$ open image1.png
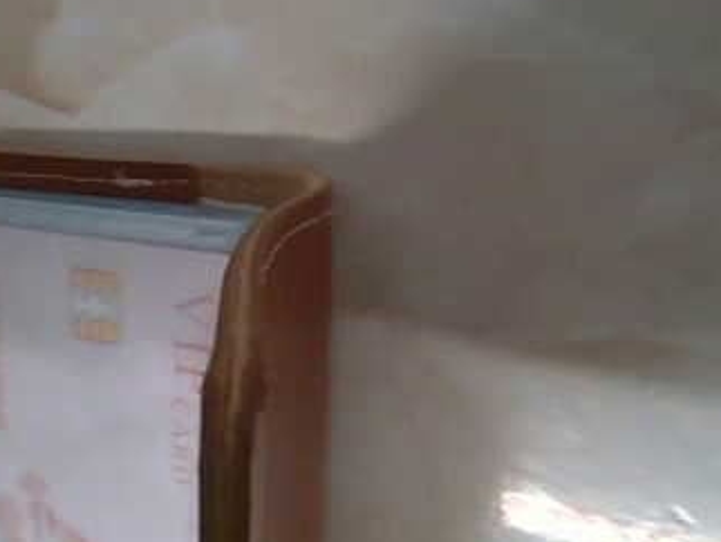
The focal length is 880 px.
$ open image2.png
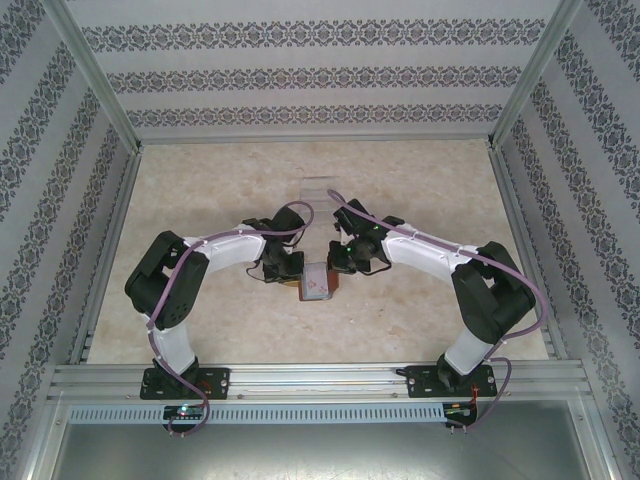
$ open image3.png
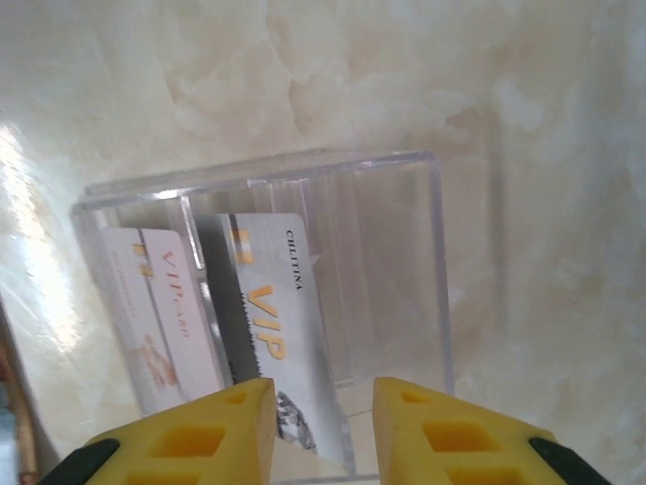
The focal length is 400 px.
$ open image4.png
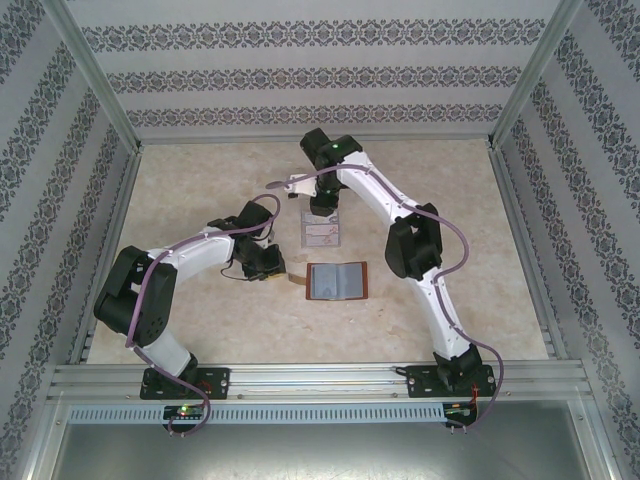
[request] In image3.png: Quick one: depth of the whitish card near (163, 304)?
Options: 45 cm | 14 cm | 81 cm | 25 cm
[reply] 14 cm
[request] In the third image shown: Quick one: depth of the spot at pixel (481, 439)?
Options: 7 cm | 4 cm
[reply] 7 cm
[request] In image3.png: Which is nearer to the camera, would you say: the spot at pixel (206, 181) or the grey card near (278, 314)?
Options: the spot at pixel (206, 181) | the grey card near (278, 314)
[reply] the grey card near (278, 314)
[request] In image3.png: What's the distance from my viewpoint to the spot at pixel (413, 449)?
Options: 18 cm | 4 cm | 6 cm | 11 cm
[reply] 6 cm
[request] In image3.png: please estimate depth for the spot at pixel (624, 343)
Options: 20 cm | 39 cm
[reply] 20 cm
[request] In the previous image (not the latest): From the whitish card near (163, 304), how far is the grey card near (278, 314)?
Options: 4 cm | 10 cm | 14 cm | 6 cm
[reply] 4 cm
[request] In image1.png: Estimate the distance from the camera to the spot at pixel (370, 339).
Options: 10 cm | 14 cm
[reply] 14 cm
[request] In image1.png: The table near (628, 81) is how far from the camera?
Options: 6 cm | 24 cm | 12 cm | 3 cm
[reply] 12 cm
